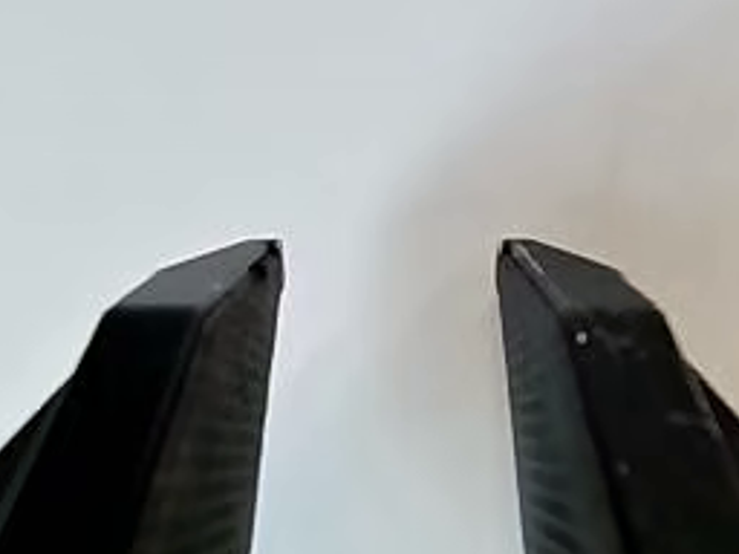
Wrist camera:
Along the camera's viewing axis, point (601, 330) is 7.0 cm out.
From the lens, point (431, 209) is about 11.6 cm away.
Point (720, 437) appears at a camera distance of 6.1 cm.
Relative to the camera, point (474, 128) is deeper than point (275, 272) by 3.5 cm.
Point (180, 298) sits 7.5 cm from the camera.
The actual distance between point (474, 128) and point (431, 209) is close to 1.4 cm.
